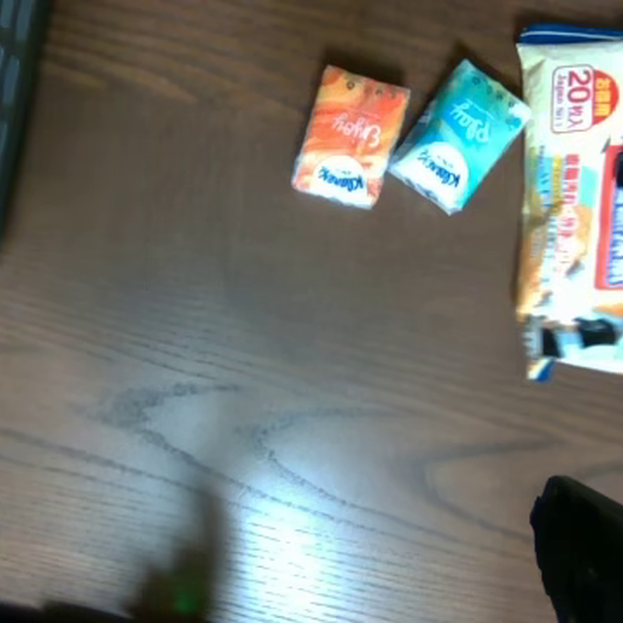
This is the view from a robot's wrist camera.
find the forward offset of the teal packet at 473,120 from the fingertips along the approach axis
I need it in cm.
27.0 centimeters.
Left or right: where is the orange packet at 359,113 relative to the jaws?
Right.
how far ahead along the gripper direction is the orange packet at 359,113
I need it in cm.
27.7 centimeters.
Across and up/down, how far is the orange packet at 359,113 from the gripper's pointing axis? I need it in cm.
Right: 5.9 centimeters, then up: 3.2 centimeters.
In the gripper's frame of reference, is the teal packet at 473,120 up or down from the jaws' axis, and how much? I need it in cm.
Up: 3.0 centimeters.
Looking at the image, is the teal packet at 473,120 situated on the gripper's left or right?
Right.
